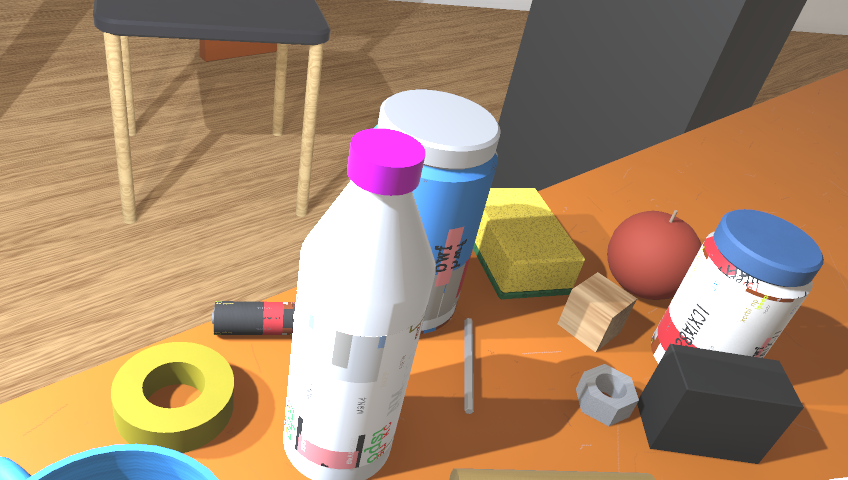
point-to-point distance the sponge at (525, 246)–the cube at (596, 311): 7.0 cm.
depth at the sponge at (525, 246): 49.5 cm.
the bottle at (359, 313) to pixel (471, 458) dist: 15.0 cm.
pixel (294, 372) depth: 32.7 cm.
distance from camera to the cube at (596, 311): 46.1 cm.
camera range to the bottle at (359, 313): 28.1 cm.
